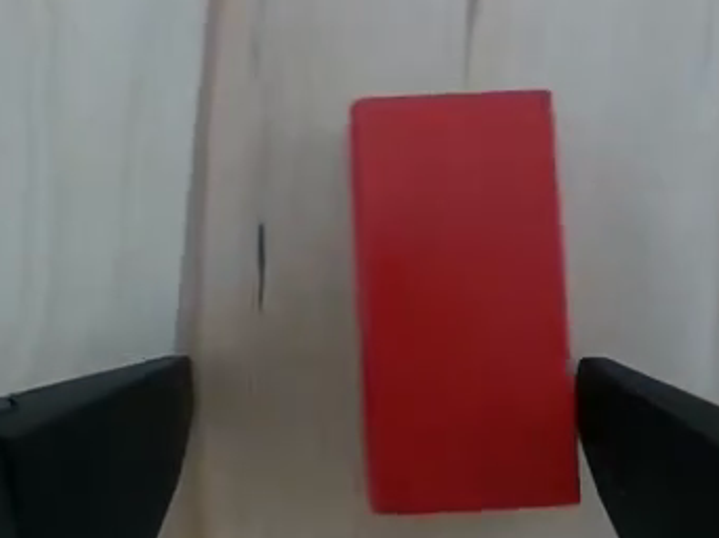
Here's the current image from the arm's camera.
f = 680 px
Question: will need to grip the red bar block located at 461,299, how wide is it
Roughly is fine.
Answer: 28 mm

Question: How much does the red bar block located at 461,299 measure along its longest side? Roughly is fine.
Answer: 57 mm

